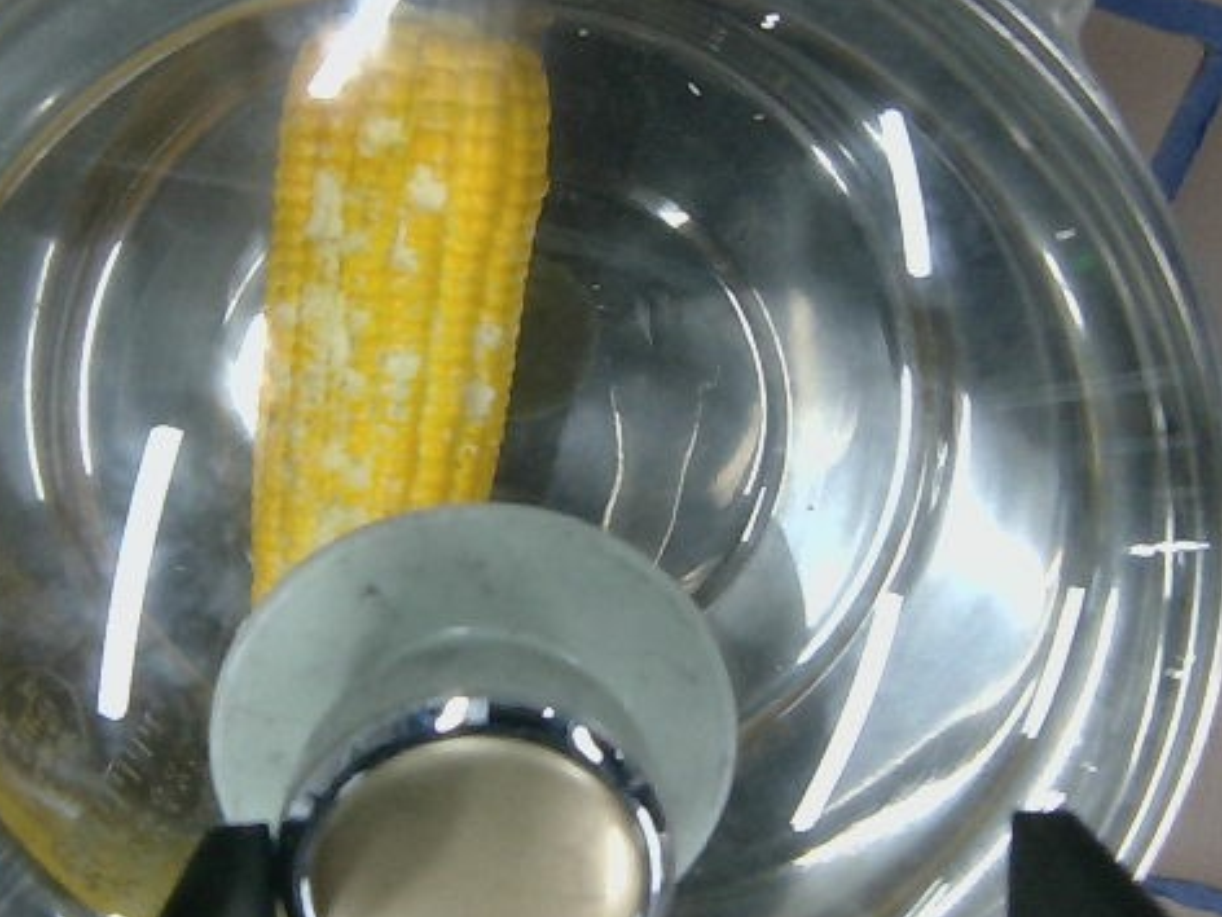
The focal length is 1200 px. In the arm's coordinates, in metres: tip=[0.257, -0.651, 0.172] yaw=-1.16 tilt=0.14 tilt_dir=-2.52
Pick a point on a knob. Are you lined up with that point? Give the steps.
Knob: pixel (475, 871)
Where the gripper would land: (635, 840)
Offset right in the image: about -0.020 m
Offset up in the image: about 0.011 m (measured parallel to the ground, though from here the point appears below the landing spot)
Image right, in the arm's axes = (cos(yaw), sin(yaw)) = (cos(-1.16), sin(-1.16)) = (0.399, -0.917)
Image up, in the arm's axes = (-sin(yaw), cos(yaw)) = (0.917, 0.399)
Move = offset right * image right + offset up * image up = -0.020 * (0.399, -0.917) + 0.011 * (0.917, 0.399) = (0.002, 0.023) m
New position = tip + move = (0.257, -0.651) + (0.002, 0.023) = (0.259, -0.628) m
Length of the move = sqrt(0.002^2 + 0.023^2) = 0.023 m
Lined up (within 0.02 m)? 0.023 >= 0.02, so no
